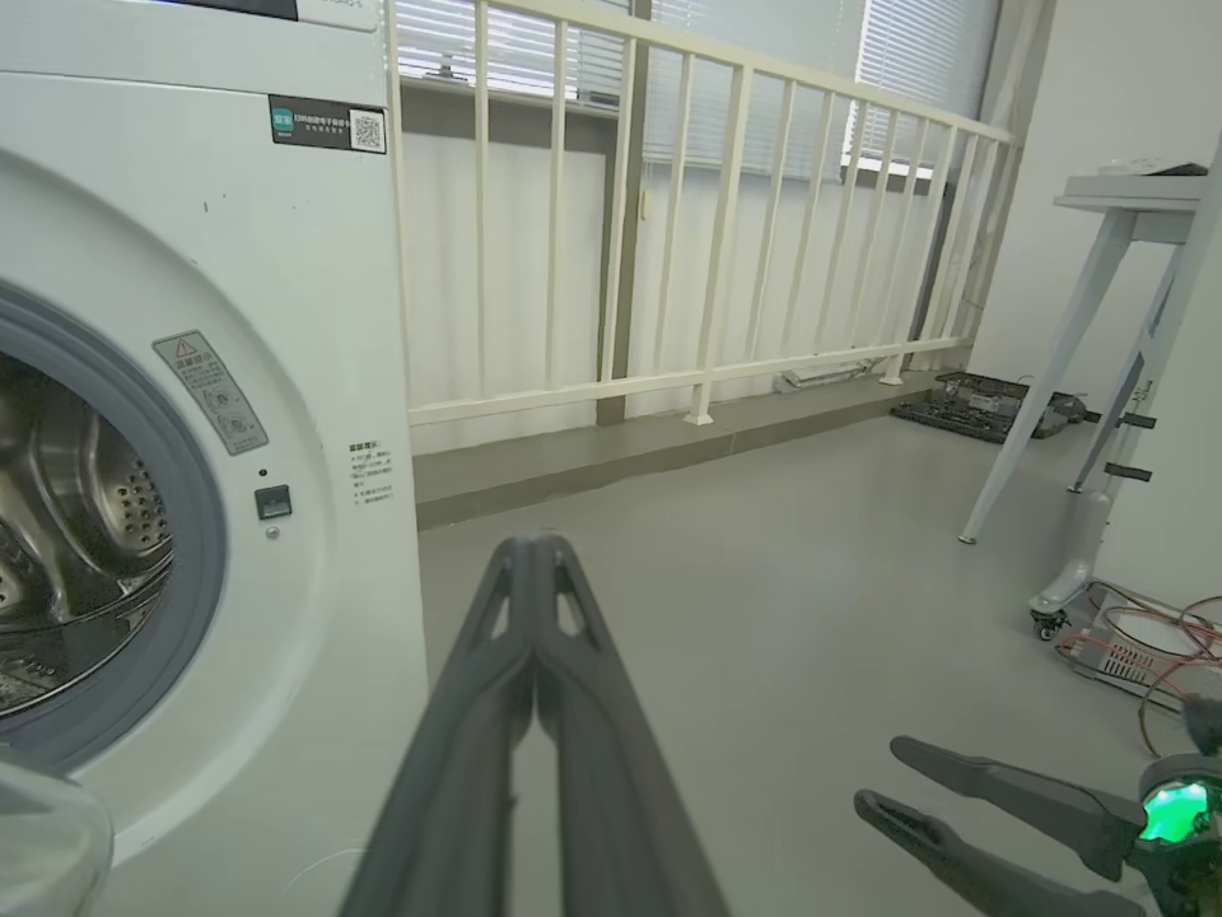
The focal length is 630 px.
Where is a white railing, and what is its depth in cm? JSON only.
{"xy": [866, 303], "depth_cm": 206.7}
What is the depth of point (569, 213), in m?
1.428
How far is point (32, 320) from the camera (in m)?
0.302
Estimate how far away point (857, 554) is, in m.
1.240
